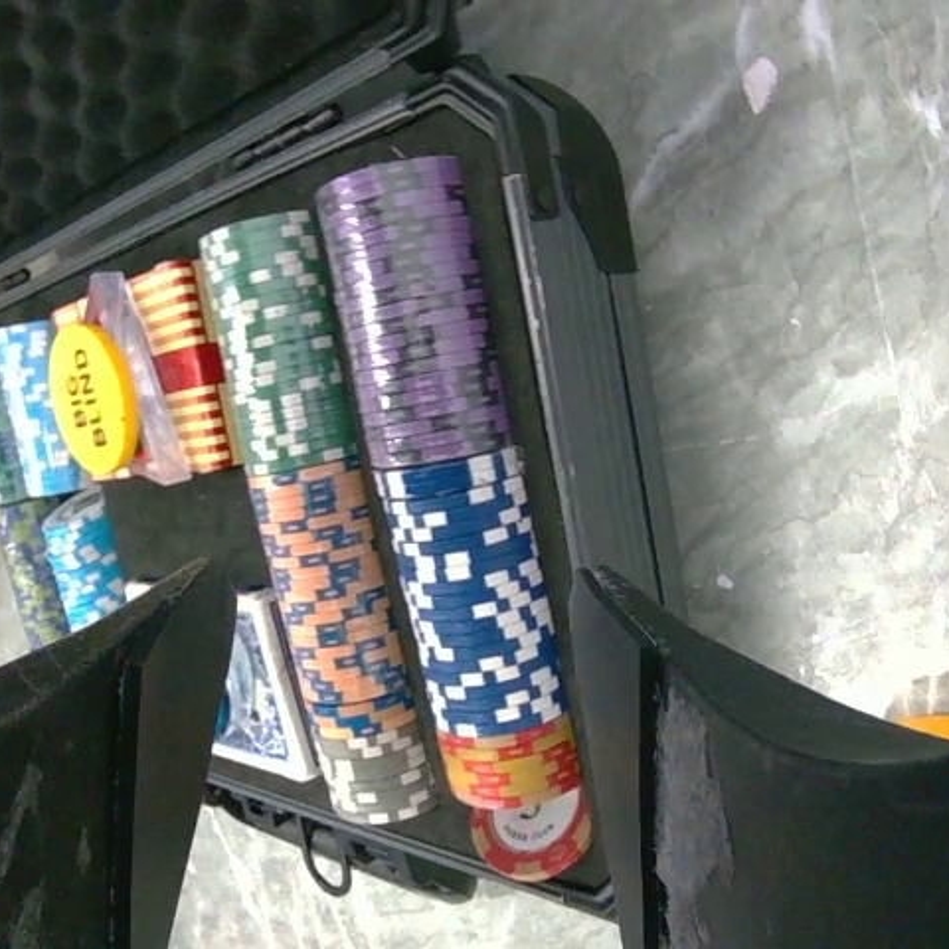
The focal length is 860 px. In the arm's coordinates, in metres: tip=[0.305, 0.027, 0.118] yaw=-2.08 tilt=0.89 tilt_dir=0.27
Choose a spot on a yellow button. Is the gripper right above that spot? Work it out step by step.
Yellow button: pixel (91, 396)
Going straight down, the gripper lands at: (605, 489)
Gap right in the image ≈ -0.168 m
Gap up in the image ≈ 0.006 m
Image right, in the arm's axes = (cos(yaw), sin(yaw)) = (cos(-2.08), sin(-2.08)) = (-0.487, -0.873)
Image up, in the arm's axes = (-sin(yaw), cos(yaw)) = (0.873, -0.487)
Move = gap right × image right + gap up × image up = -0.168 × (-0.487, -0.873) + 0.006 × (0.873, -0.487) = (0.087, 0.144) m
Target = tip + move = (0.305, 0.027) + (0.087, 0.144) = (0.392, 0.171) m
Length of the move = √(0.087² + 0.144²) = 0.168 m
Lined up (within 0.02 m)? 0.168 ≥ 0.02, so no
